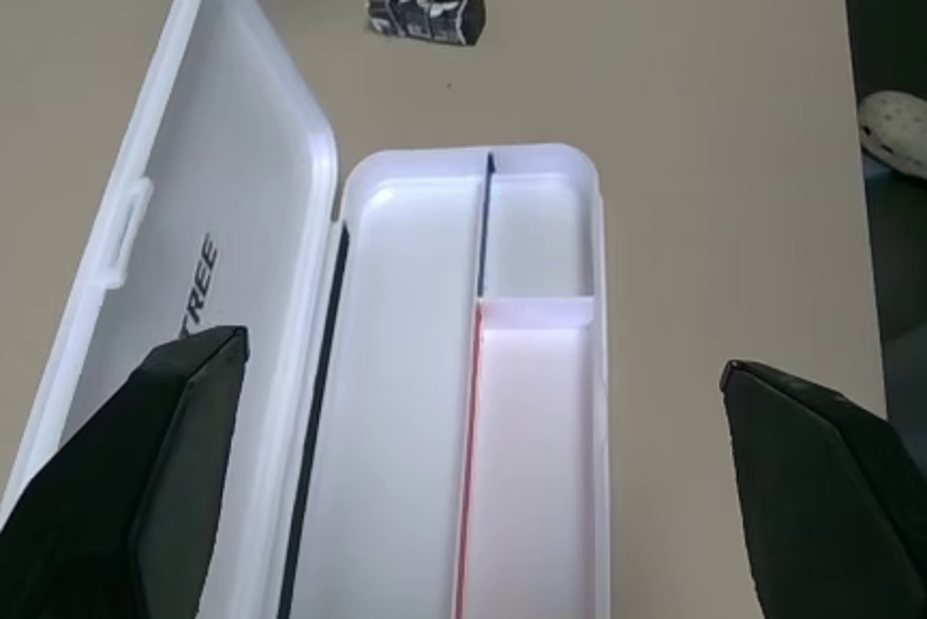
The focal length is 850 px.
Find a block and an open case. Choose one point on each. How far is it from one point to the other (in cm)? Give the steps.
Block: at (429, 13), depth ~ 32.9 cm
Open case: at (536, 472), depth ~ 23.7 cm
Difference in the image plane ~ 16.7 cm
Depth difference = 32.9 - 23.7 = 9.2 cm
Straight-line distance = sqrt(difference in the image plane**2 + depth difference**2) = sqrt(16.7**2 + 9.2**2) = 19.1 cm
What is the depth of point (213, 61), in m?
0.230
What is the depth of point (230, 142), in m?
0.238
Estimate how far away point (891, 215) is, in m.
1.145
